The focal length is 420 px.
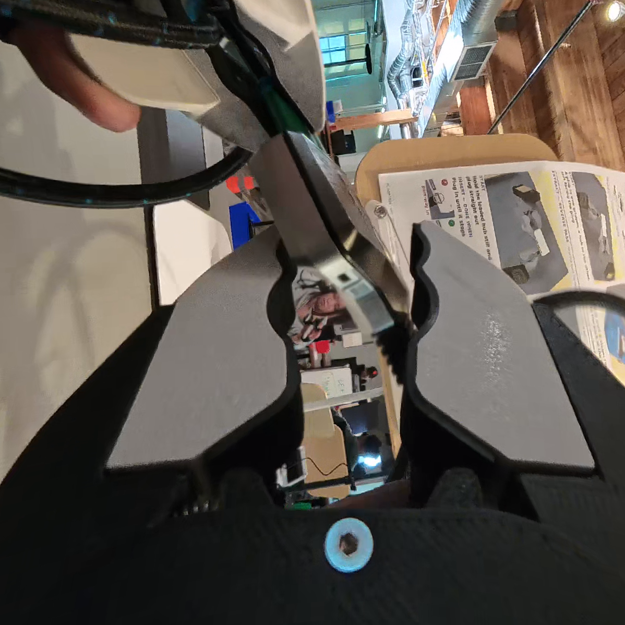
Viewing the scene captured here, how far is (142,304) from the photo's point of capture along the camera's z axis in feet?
0.873

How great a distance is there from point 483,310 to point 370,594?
2.28 inches

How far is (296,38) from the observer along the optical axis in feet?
0.409

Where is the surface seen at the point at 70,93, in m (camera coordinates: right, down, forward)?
(-0.061, -0.057, 0.108)

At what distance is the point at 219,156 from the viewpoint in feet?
1.490

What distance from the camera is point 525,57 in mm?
4004

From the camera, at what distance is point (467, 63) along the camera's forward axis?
380.4 centimetres

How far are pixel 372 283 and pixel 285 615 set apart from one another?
8.4 centimetres

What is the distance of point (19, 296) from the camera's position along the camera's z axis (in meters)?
0.177

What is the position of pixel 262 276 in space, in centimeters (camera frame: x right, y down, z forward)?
(-1.1, -1.0, 10.3)

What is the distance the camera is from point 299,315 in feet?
7.641

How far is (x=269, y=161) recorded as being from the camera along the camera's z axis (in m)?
0.113

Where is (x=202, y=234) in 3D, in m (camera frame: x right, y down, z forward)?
(-0.092, -0.072, 0.368)

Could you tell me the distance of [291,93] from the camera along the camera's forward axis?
5.47 inches
